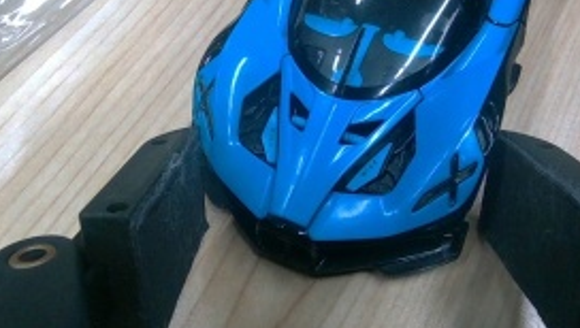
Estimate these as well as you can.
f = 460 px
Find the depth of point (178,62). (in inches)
5.5 inches
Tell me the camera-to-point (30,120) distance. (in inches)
5.4 inches
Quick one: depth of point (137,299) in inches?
2.8 inches
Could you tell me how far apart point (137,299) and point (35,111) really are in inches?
3.7 inches
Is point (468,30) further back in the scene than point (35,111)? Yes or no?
no
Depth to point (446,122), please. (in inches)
3.3 inches
